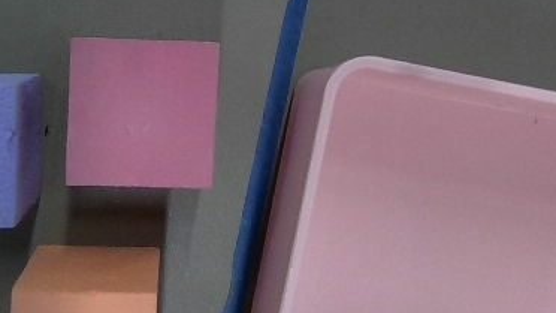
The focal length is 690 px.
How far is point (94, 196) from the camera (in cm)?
33.8
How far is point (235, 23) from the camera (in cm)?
33.6
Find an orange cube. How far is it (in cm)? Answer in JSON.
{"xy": [81, 300], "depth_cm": 28.1}
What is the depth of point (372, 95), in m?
0.34
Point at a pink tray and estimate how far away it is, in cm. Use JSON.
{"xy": [470, 271], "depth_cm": 34.5}
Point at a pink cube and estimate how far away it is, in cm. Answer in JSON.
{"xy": [141, 122], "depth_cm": 27.8}
